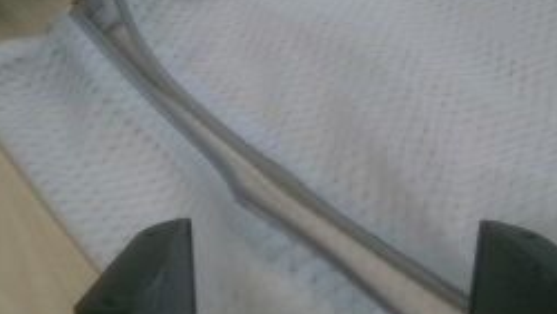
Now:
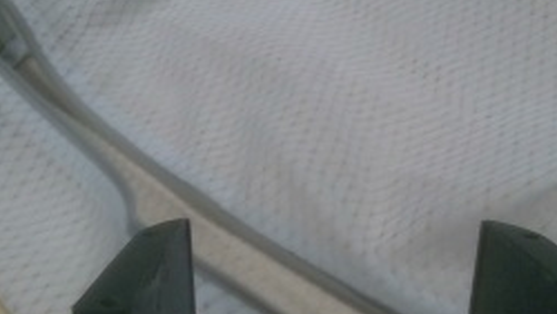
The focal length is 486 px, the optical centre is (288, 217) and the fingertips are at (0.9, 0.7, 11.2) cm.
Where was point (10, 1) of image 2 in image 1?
out of view
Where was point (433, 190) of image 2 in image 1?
[522, 187]
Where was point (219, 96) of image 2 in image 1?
[305, 79]
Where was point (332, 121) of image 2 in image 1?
[420, 111]
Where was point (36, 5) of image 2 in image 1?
out of view
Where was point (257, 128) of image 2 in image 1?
[345, 112]
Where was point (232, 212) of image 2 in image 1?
[318, 193]
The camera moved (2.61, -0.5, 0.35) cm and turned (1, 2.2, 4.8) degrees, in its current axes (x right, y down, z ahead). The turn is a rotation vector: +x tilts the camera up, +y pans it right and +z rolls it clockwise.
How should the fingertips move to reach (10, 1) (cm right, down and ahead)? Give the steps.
In image 1: out of view, so can't triangulate
Depth ≈ 23.2 cm
Right of the camera ≈ -13.5 cm
Down from the camera ≈ -10.5 cm
From the fingertips = (right, down, depth) - fingertips = (-13.5, -10.5, 23.2) - (0.9, 0.7, 11.2) = (-14.4, -11.2, 12.0) cm
Between the fingers? no
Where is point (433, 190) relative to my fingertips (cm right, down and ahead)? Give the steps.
In image 1: (522, 187)
Lens distortion: small
With the camera's turn undone = (522, 187) rotated by (-1, -2.2, -4.8) degrees = (496, 178)
Shift in x = 496 - 433 = 63 px
Pixels from centre = 496 - 288 = 208 px
Depth = (focal length × move right - pixels from centre × move ahead) / shift = (486 × 2.61 - 208 × 0.35) / 63 = (1268.46 - 72.8) / 63 = 1195.66 / 63 = 19.0 cm
Right of the camera = (x - centre x) × depth / focal length = (433 - 288) × 19.0 / 486 = 5.7 cm
Down from the camera = (y - centre y) × depth / focal length = (190 - 217) × 19.0 / 486 = -1.1 cm
From the fingertips = (right, down, depth) - fingertips = (5.7, -1.1, 19.0) - (0.9, 0.7, 11.2) = (4.8, -1.8, 7.8) cm
Between the fingers? no
